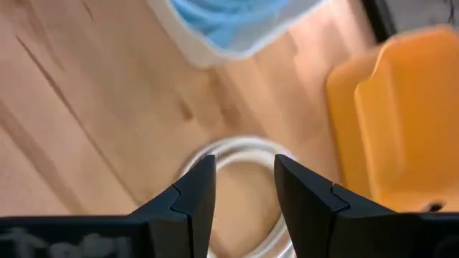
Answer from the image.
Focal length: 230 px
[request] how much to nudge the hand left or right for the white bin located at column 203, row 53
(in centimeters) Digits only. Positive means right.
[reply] -3
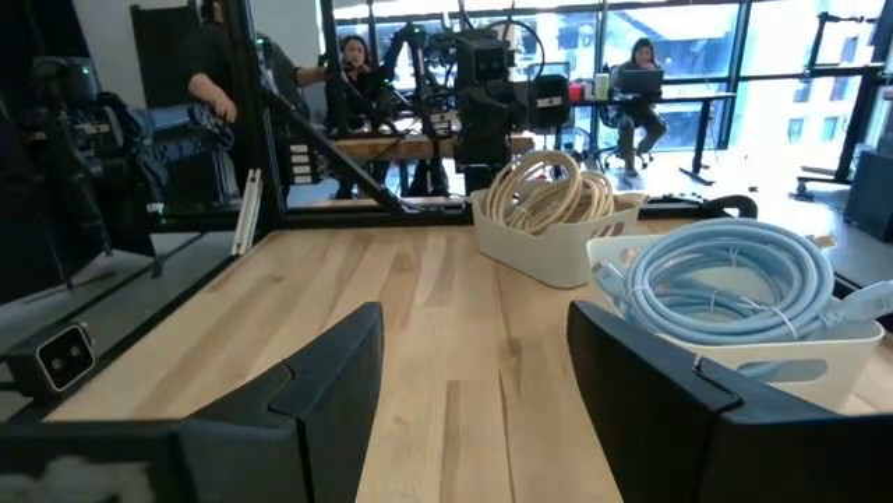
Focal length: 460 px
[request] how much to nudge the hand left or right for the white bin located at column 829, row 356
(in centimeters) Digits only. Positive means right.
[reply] 22
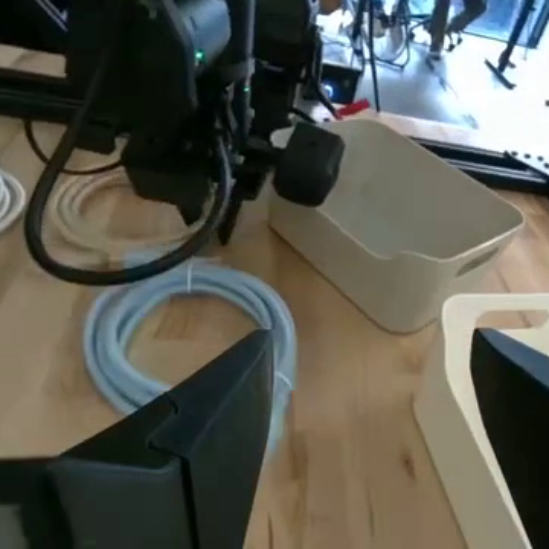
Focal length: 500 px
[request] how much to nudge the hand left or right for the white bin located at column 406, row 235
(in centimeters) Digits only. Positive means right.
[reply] 6
